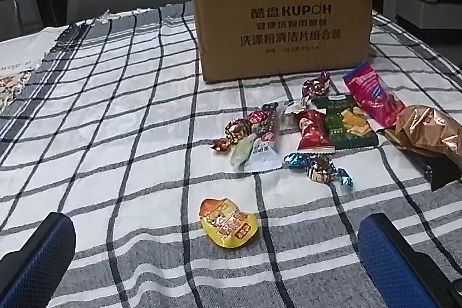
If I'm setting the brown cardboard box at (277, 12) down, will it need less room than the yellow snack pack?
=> No.
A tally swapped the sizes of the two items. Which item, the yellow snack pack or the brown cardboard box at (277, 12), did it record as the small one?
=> The brown cardboard box.
